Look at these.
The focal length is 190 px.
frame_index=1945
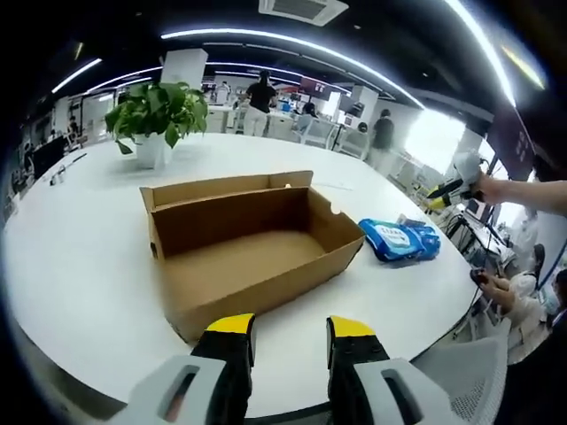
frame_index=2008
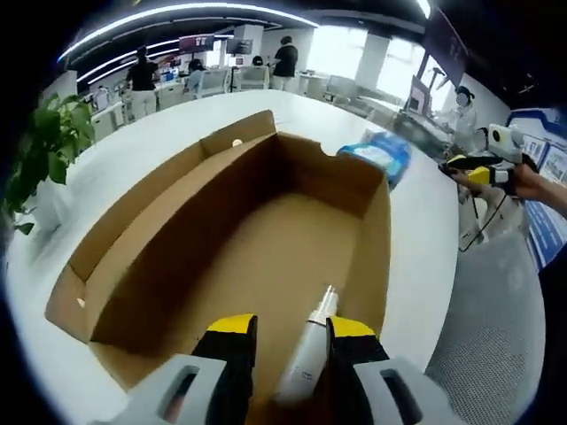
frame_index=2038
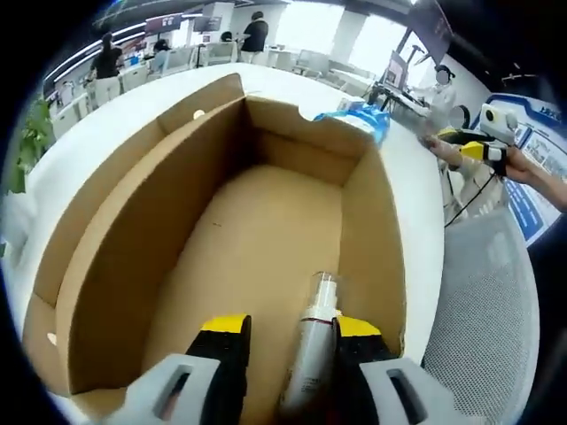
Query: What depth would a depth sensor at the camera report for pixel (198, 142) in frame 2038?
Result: Its depth is about 12.3 centimeters.
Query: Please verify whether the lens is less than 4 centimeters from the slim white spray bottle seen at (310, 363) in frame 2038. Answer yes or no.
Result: No
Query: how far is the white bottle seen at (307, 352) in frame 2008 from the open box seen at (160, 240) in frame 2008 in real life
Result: Close to 13.9 centimeters.
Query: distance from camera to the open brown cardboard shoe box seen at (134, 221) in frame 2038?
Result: 8.0 centimeters, roughly.
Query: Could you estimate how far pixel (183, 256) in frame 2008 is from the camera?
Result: It's about 14.0 centimeters away.
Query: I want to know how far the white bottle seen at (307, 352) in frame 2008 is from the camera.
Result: Looks like 12.3 centimeters.
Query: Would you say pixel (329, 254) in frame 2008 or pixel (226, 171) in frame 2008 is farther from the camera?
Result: Pixel (329, 254) in frame 2008 is further.
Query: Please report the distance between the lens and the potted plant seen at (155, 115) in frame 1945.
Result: The potted plant seen at (155, 115) in frame 1945 sits about 32.8 centimeters away.
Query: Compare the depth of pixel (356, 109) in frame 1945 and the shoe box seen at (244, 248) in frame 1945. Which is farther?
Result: That would be pixel (356, 109) in frame 1945.
